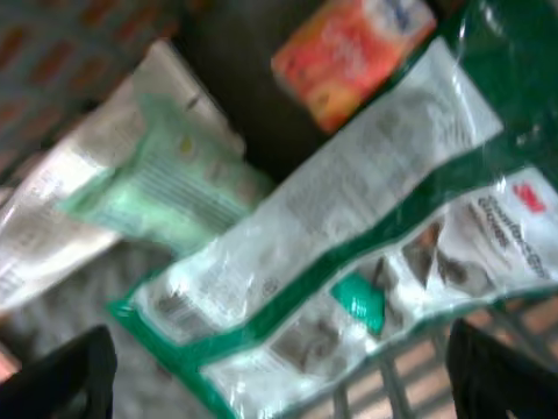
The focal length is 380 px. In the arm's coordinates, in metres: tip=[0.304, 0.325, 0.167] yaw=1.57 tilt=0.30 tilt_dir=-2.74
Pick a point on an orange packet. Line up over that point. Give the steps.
Orange packet: at (343, 52)
Spot straight below the gripper: (305, 241)
Error right in the image ≈ 0.016 m
Error up in the image ≈ 0.093 m
Image right, in the arm's axes = (cos(yaw), sin(yaw)) = (cos(1.57), sin(1.57)) = (0.001, 1.000)
Image up, in the arm's axes = (-sin(yaw), cos(yaw)) = (-1.000, 0.001)
Move = error right × image right + error up × image up = 0.016 × (0.001, 1.000) + 0.093 × (-1.000, 0.001) = (-0.093, 0.016) m
New position = tip + move = (0.304, 0.325) + (-0.093, 0.016) = (0.211, 0.341) m
Length of the move = √((-0.093)² + 0.016²) = 0.094 m
Already lined up (within 0.02 m)? 0.094 ≥ 0.02, so no
